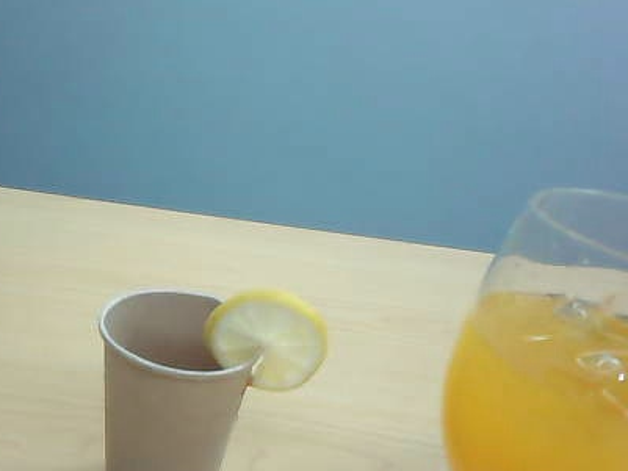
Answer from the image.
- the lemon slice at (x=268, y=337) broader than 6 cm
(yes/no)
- No.
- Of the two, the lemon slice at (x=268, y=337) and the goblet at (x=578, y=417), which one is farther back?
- Farther: the lemon slice
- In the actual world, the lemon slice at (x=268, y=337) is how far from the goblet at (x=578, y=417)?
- Roughly 6.1 in.
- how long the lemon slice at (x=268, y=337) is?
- 2.1 in end to end.
